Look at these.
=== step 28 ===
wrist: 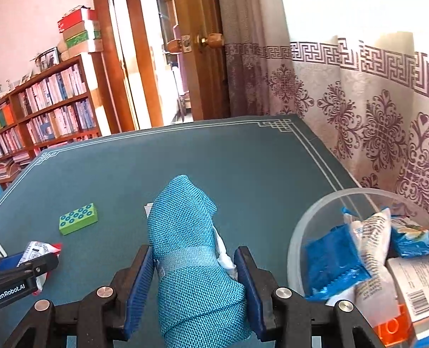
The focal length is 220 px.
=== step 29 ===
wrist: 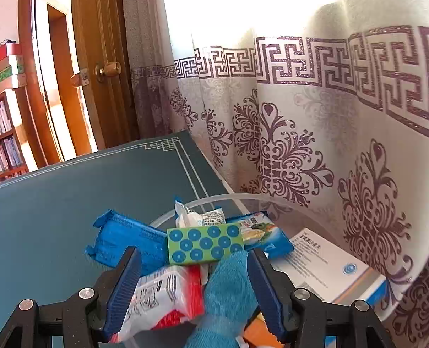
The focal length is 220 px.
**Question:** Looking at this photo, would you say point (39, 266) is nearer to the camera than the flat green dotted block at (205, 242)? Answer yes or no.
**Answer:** No

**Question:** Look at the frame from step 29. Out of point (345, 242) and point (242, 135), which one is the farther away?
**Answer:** It's point (242, 135).

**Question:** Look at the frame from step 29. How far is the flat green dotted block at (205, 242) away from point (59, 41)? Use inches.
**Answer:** ~78.0 inches

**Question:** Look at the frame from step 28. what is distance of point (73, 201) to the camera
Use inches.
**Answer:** 12.5 inches from the camera.

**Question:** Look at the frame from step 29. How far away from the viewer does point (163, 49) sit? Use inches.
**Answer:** It's about 30.7 inches away.

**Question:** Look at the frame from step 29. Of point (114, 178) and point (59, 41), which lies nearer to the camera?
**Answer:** Point (114, 178) is the nearer one.

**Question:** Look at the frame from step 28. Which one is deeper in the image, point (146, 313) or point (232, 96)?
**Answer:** Point (232, 96), it's more distant.

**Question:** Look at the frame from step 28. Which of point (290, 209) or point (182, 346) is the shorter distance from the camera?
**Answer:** Point (182, 346) is the nearer one.

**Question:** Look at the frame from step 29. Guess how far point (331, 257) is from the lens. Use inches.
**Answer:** About 5.7 inches.

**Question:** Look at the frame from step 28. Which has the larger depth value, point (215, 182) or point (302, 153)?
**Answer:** point (302, 153)

